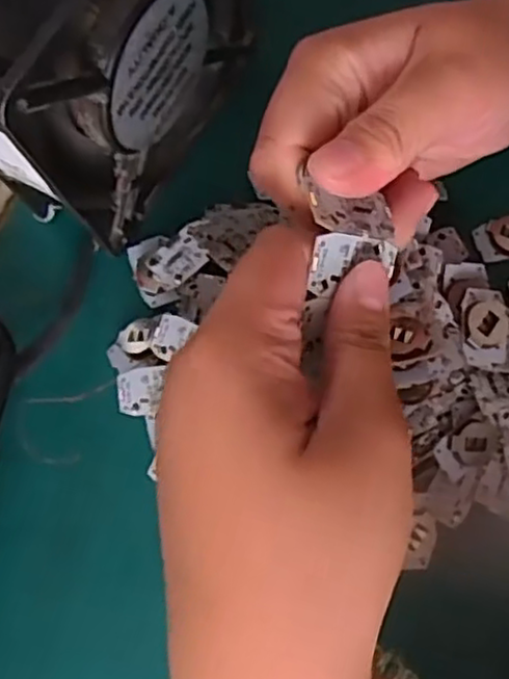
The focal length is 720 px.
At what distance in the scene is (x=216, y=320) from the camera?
174 mm

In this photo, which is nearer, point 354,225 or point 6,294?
point 354,225

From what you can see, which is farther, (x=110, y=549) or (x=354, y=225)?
(x=110, y=549)

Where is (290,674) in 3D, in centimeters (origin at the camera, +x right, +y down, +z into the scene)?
(0.8, 7.1, 15.2)

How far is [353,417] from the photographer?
0.167 metres

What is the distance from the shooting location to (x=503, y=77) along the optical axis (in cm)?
20.5

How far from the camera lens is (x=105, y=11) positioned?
24.0 cm

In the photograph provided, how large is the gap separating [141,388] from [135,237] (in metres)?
0.068

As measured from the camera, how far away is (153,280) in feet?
1.010

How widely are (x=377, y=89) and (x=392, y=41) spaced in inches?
0.57

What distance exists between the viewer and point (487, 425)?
269 millimetres

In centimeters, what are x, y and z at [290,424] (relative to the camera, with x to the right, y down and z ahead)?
(0.9, 2.0, 16.4)

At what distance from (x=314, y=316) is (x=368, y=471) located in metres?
0.052

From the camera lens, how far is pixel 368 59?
20.8 cm

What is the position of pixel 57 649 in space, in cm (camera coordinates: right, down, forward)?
(-7.4, 11.9, 28.8)

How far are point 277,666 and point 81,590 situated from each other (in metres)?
0.160

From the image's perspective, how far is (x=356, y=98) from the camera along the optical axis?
208mm

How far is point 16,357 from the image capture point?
29.7 centimetres

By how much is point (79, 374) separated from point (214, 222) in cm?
8.4

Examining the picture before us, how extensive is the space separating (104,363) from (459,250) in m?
0.156
